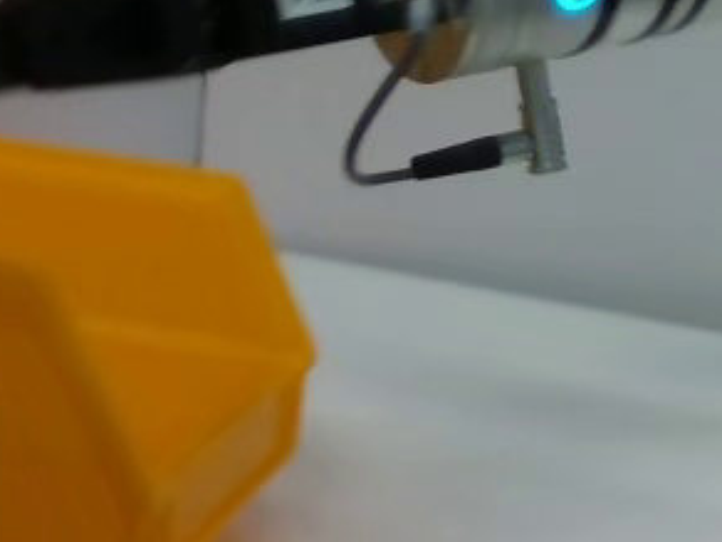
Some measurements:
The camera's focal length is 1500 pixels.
Estimate the distance from the camera to the trash can @ x=77, y=357. Answer in a sentence. Seen from the camera, the trash can @ x=77, y=357 lies at a depth of 42 cm.
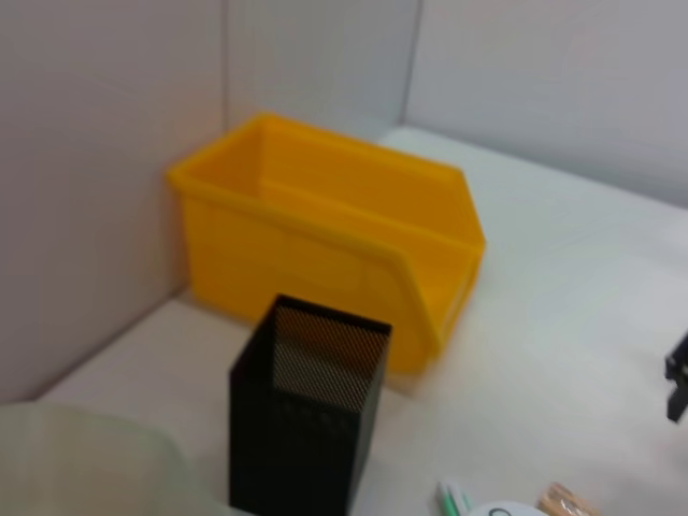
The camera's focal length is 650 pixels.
Estimate the distance from the camera to the trash can @ x=321, y=237. Answer in a sentence. Seen from the camera, the trash can @ x=321, y=237 lies at a depth of 45 cm.
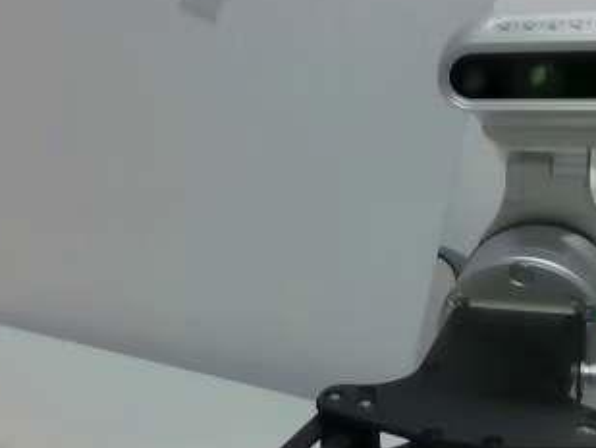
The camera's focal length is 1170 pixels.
Estimate the distance from the camera to the spot at x=108, y=12. Answer in a sentence. Seen from the camera, the spot at x=108, y=12 lies at a depth of 86 cm.
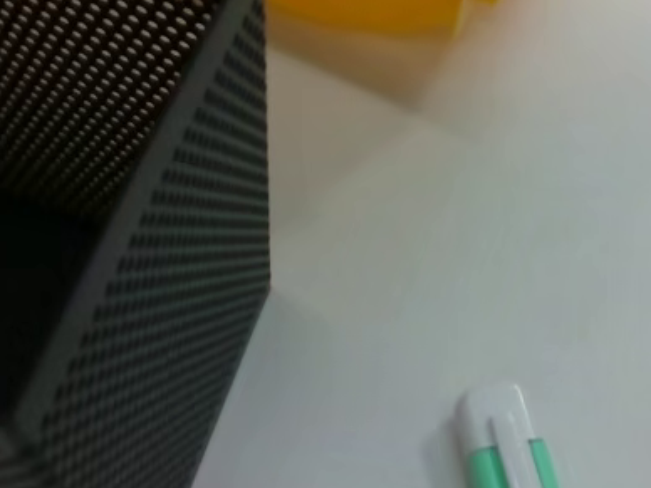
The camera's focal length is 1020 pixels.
Estimate the distance from the camera to the pen holder @ x=10, y=207. Answer in a sentence. Seen from the camera, the pen holder @ x=10, y=207 lies at a depth of 23 cm.
